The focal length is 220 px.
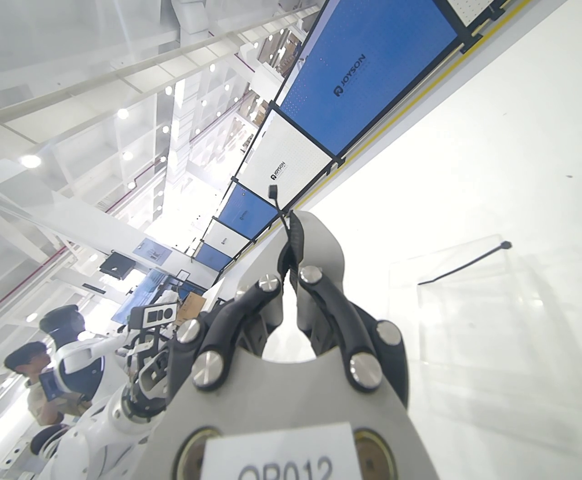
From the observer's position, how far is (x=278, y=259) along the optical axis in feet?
0.327

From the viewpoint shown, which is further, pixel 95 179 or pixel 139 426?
pixel 95 179

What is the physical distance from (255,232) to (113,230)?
258.0 centimetres

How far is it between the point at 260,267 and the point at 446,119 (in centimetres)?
41.9

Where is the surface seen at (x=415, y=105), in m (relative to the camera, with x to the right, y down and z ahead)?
(1.052, -1.059, 1.784)

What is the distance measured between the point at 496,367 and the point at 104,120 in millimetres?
5398

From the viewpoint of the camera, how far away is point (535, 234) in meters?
0.171

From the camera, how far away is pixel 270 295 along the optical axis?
81 millimetres

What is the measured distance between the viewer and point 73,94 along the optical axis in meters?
3.313

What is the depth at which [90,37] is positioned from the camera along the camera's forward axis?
3256 mm

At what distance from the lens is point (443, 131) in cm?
33.7

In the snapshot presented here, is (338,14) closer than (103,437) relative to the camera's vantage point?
No

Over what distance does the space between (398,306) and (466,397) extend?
0.306ft

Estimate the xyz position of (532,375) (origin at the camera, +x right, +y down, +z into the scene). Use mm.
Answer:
(154, 96, 131)

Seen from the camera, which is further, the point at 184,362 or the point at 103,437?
the point at 103,437

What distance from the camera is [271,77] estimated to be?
5.538 metres

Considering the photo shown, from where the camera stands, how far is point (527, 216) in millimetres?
183

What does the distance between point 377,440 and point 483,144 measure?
1.132 ft

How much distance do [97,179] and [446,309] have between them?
242.34 inches

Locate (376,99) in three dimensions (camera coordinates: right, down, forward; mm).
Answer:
(811, -1265, 2024)

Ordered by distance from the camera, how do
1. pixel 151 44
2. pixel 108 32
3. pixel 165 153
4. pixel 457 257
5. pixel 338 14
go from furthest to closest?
pixel 165 153, pixel 151 44, pixel 108 32, pixel 338 14, pixel 457 257

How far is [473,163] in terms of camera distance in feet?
0.853

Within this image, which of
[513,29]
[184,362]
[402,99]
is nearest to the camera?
[184,362]
